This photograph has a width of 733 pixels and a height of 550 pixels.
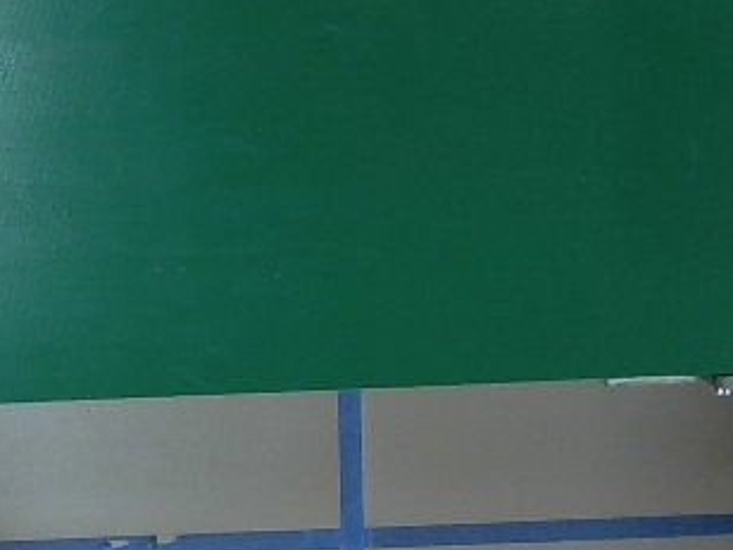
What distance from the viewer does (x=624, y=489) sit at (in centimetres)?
49.6

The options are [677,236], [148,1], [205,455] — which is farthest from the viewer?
[205,455]

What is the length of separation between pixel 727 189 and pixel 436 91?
10.9 centimetres

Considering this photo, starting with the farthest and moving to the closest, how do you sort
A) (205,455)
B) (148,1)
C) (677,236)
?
(205,455), (677,236), (148,1)

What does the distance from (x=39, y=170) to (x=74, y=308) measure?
0.052m

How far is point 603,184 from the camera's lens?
0.401 meters

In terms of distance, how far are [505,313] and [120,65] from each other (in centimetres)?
16.4

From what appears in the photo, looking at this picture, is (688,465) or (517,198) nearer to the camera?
(517,198)

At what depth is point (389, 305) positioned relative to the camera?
1.320ft

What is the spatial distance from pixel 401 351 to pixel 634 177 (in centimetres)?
10.3

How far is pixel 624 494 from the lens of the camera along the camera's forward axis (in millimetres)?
497

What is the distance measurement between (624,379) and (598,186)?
0.234 feet

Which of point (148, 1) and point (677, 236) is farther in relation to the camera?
point (677, 236)

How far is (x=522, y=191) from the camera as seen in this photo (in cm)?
40.0

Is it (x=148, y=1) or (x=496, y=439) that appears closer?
(x=148, y=1)

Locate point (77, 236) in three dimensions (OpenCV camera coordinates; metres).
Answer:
(-0.105, -0.014, 0.391)

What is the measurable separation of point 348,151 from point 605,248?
9.9 cm

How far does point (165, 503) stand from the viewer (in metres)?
0.483

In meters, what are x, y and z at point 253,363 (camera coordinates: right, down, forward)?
(-0.042, 0.032, 0.402)

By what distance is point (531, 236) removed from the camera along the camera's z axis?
1.320 feet

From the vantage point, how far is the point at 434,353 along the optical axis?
15.98 inches

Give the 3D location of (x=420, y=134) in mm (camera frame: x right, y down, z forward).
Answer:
(19, -50, 394)

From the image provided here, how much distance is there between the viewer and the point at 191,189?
1.283 feet
